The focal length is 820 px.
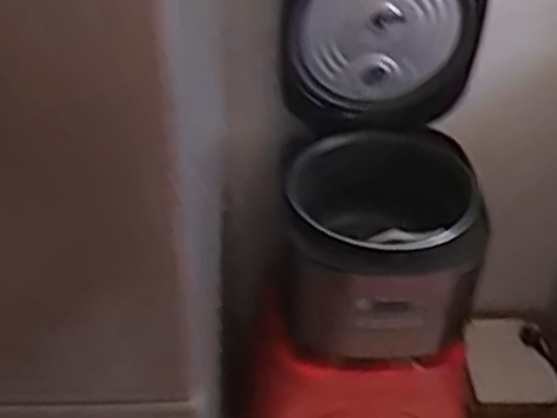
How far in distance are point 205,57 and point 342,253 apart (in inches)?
14.80

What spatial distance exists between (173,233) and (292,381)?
14.25 inches

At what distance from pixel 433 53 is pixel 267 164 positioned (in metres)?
0.289

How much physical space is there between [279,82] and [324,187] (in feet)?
0.523

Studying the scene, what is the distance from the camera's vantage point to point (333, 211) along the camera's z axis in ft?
3.913

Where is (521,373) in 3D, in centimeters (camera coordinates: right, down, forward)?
(40.7, 27.6, 138.4)

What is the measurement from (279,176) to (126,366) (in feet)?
1.230

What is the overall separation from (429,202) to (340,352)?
27.5 centimetres

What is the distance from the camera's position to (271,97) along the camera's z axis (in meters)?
1.149

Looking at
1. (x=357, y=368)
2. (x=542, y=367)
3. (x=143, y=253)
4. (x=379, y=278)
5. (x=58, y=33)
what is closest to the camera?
(x=58, y=33)

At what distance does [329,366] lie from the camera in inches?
41.76

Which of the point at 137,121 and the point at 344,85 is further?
the point at 344,85

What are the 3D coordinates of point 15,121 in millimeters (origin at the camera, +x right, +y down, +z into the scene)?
(-202, -67, 620)

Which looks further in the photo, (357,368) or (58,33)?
(357,368)

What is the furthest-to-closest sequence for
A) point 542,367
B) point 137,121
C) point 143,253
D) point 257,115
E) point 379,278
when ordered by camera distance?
point 542,367
point 257,115
point 379,278
point 143,253
point 137,121

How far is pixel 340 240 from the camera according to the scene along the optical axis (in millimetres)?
970

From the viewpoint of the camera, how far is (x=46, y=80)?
22.37 inches

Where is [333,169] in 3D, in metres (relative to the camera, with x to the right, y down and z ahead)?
(0.076, -0.054, 1.148)

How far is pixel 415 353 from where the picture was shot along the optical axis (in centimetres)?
104.3

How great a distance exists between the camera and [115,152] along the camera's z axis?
2.266ft

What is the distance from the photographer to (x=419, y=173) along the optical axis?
1.158 metres

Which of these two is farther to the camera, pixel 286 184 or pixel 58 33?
pixel 286 184

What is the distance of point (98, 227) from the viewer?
78.6cm
